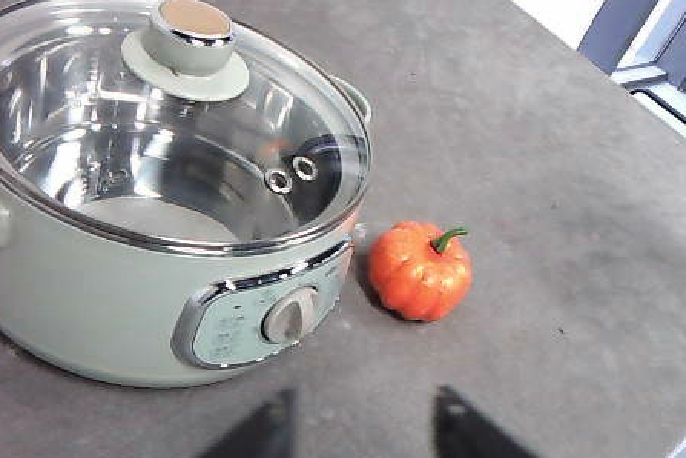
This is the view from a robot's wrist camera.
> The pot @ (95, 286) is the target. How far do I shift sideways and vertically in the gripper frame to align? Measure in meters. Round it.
0.14 m to the left / 0.06 m down.
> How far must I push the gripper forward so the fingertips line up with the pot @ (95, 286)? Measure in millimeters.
214 mm.
